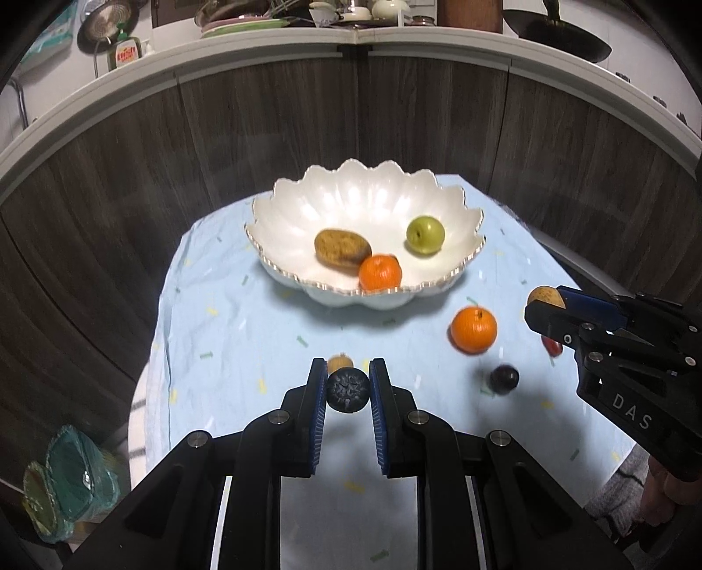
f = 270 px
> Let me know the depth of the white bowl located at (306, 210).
378 millimeters
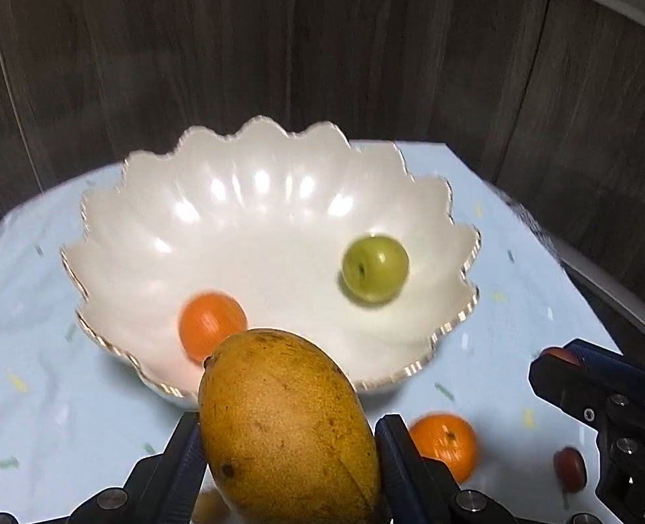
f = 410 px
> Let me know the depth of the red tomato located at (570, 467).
205 millimeters
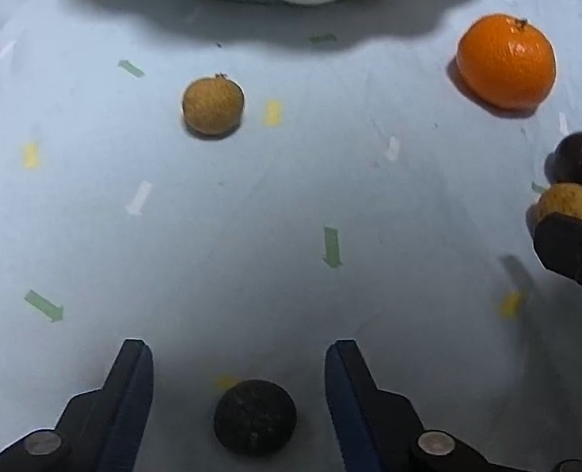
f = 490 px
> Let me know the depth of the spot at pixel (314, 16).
223 millimeters
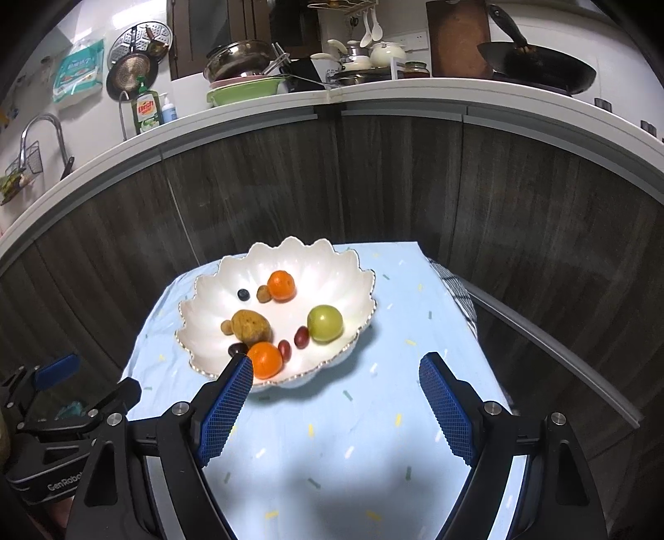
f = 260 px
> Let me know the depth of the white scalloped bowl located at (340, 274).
399 millimeters
